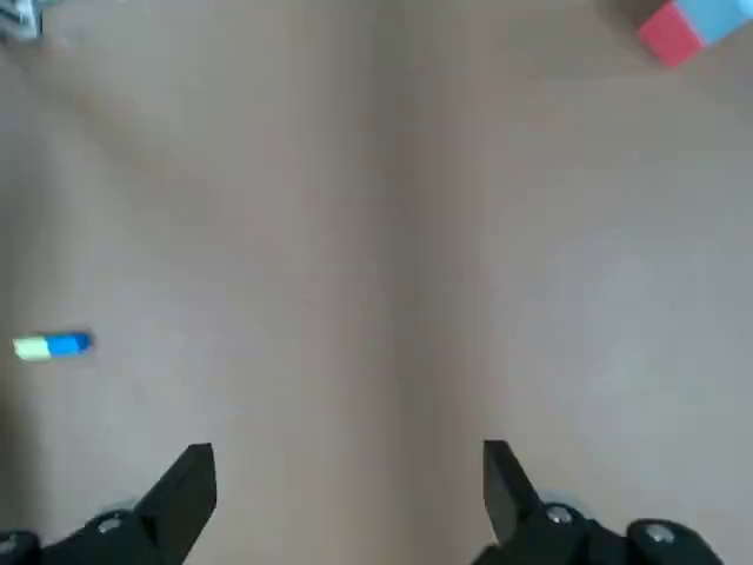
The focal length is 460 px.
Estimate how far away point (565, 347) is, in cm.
54.0
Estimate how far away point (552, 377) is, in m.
0.543
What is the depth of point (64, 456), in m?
0.601
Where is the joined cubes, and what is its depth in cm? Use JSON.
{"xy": [53, 344], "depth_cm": 57.3}
